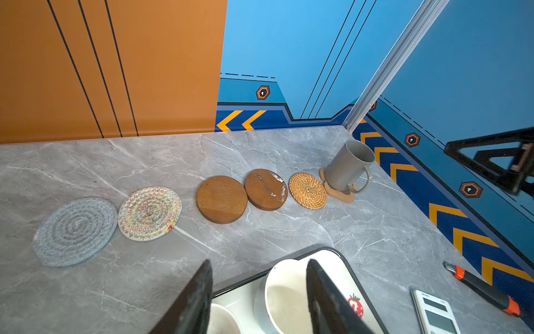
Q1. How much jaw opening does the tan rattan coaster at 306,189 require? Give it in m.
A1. ~0.107 m

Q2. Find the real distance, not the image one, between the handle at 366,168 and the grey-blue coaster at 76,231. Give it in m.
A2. ~0.580 m

